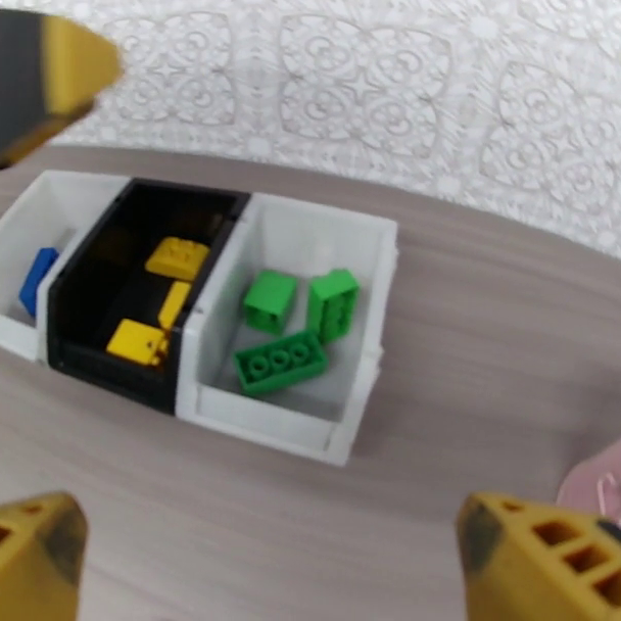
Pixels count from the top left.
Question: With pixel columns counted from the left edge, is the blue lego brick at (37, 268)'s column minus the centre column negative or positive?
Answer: Negative.

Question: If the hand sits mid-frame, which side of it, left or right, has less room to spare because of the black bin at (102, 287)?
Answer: Left.

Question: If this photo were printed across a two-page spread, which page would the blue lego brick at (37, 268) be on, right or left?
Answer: Left.

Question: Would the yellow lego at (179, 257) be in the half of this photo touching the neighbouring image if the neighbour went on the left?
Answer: Yes.

